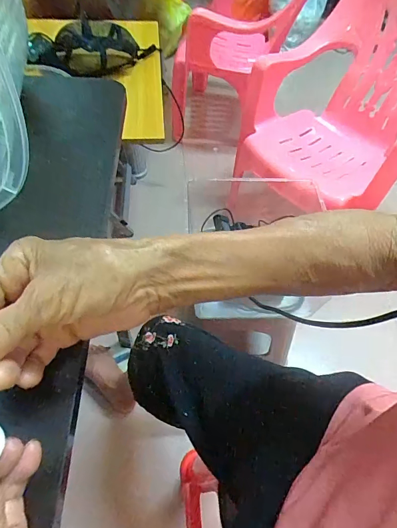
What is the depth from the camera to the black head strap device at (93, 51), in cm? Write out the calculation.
Opposite edges: (27, 44), (160, 51)
Physical size parallel to the image plane ≈ 36.3 cm
Size in pixels = √((160 - 27)² + (51 - 44)²) = 133 px
Focal length ≈ 370 px
Depth = focal length × physical size / size in pixels = 370 × 36.3 / 133 = 101.0 cm
